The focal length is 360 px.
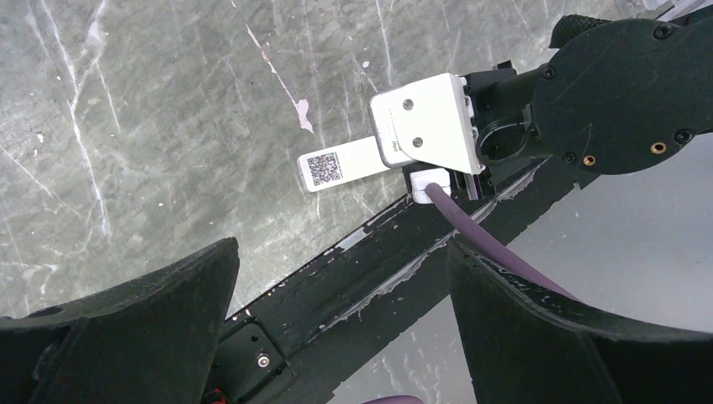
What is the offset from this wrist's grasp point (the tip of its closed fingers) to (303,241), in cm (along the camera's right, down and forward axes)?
(-4.4, 1.9, 20.2)

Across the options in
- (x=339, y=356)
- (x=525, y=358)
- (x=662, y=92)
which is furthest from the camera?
(x=339, y=356)

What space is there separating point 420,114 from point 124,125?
0.258 metres

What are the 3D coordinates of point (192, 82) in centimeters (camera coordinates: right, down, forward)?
(-14.4, -10.7, 31.8)

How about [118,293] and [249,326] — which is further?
[249,326]

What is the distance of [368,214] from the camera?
369 mm

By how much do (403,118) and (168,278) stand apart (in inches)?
5.26

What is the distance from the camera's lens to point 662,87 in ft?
0.407

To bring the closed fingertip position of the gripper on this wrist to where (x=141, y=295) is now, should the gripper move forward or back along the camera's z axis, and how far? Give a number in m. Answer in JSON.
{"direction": "back", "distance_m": 0.062}

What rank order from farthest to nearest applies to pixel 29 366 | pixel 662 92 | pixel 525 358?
pixel 662 92 → pixel 525 358 → pixel 29 366

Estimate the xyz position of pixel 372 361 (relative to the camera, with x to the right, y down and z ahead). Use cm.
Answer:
(1.7, 16.0, 36.9)

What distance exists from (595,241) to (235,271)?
18.44 inches

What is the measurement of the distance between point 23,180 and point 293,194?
21.3 cm

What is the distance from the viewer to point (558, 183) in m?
0.435

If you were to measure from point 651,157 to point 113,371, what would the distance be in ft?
0.581

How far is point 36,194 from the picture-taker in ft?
0.941

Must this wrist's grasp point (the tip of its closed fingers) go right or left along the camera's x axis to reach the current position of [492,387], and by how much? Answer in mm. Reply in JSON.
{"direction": "right", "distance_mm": 44}

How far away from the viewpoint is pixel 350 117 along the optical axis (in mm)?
361

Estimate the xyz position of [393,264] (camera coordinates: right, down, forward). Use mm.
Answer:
(39, 63, 377)

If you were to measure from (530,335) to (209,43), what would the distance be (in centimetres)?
34.3

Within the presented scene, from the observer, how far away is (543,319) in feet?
0.239

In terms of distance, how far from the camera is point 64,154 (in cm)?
29.2

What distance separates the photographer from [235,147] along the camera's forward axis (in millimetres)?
330

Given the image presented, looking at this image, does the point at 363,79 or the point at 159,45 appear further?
the point at 363,79

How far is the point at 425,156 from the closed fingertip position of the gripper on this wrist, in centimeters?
7.3

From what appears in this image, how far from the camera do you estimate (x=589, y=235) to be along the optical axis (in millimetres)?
452

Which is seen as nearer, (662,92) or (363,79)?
(662,92)
